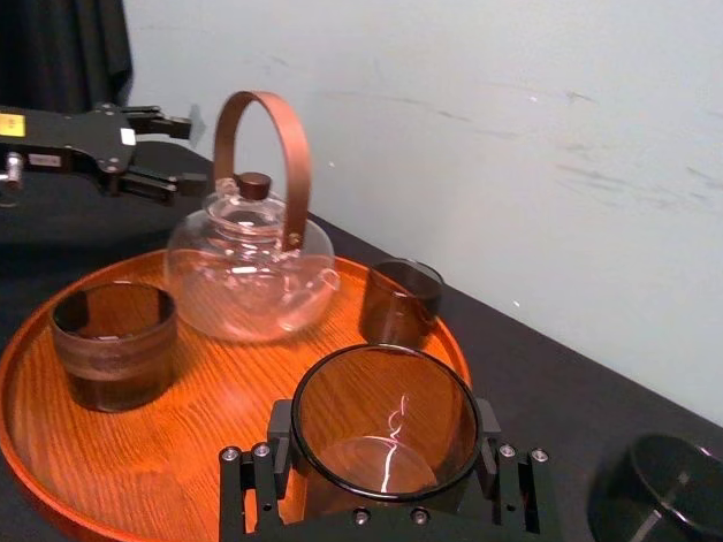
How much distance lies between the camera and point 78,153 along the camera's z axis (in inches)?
13.55

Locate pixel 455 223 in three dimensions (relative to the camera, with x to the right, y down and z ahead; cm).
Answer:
(10.8, -5.4, 52.2)

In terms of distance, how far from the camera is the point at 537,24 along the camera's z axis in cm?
41.3

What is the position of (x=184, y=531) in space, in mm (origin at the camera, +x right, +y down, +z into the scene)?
(-91, 134, 229)

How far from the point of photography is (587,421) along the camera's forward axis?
0.359m

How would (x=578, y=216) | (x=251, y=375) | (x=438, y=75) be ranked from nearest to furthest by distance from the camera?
(x=251, y=375) < (x=578, y=216) < (x=438, y=75)

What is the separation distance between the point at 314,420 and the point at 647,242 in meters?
0.356

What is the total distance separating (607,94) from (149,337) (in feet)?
1.338

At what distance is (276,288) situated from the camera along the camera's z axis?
34.5 cm

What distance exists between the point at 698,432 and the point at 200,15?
86.0 cm

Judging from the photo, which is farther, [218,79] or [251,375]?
[218,79]

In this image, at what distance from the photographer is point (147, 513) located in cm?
23.4

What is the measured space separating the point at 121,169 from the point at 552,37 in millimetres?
383

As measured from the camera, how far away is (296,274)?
0.350 m

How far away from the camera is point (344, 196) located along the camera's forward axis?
0.630 meters

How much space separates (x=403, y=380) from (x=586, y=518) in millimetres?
185

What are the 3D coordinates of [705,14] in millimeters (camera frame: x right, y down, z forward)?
(255, -191, 336)

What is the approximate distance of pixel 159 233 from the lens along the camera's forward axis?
527 mm

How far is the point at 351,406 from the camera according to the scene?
0.197 m

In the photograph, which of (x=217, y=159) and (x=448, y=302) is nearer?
(x=217, y=159)

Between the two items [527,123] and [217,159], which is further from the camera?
[527,123]

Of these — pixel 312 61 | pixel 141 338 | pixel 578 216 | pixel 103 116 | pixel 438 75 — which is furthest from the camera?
pixel 312 61

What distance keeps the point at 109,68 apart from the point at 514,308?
917mm
